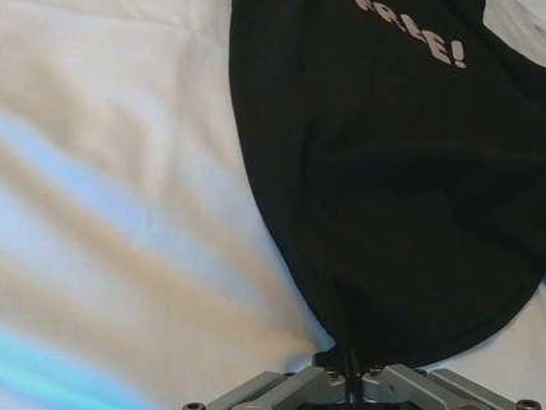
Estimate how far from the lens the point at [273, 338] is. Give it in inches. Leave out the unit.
7.7
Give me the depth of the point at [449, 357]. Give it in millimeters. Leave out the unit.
223
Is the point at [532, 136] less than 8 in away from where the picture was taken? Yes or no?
No
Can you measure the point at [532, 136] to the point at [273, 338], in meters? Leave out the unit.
0.310
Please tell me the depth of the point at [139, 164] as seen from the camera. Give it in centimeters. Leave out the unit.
22.1
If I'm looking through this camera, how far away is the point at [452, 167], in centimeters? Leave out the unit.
28.4
